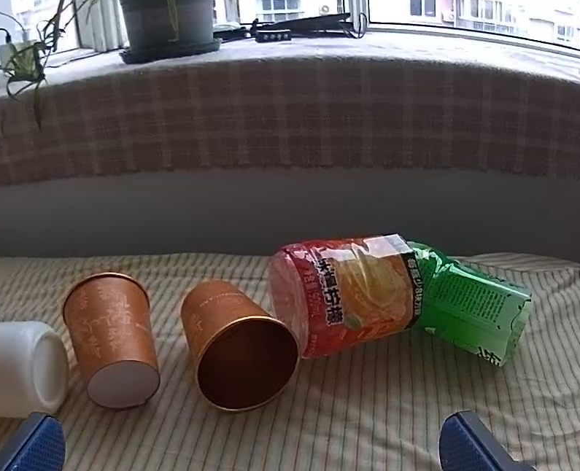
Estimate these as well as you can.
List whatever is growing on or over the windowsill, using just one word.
plant
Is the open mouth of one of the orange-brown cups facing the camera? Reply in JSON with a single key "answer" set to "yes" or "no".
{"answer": "yes"}
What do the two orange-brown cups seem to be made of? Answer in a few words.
paper or thin card
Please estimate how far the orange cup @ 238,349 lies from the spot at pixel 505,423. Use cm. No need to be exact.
about 20 centimetres
